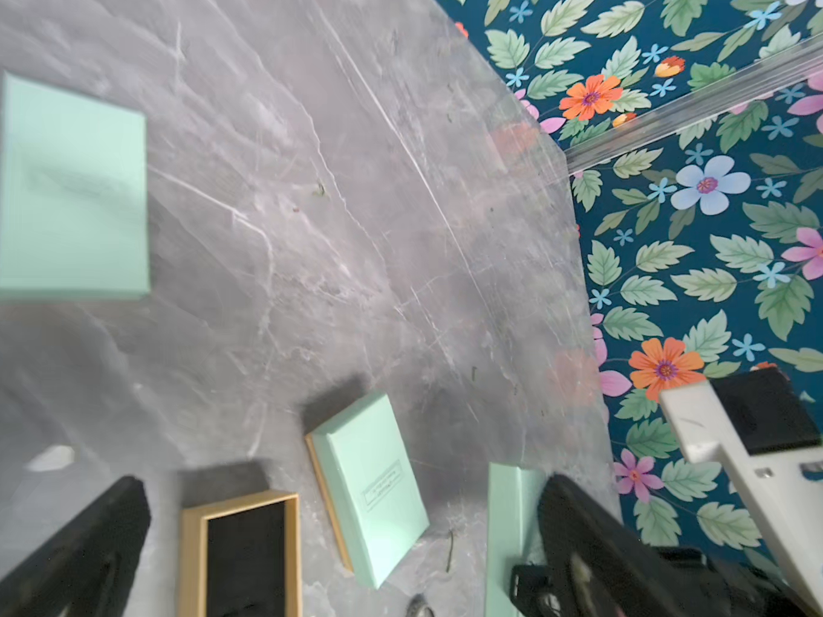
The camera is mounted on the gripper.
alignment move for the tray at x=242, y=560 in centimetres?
left by 4.8 cm, then down by 10.3 cm

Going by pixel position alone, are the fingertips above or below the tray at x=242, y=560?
above

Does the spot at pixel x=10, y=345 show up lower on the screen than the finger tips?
no

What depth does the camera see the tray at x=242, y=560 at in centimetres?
18.0 cm

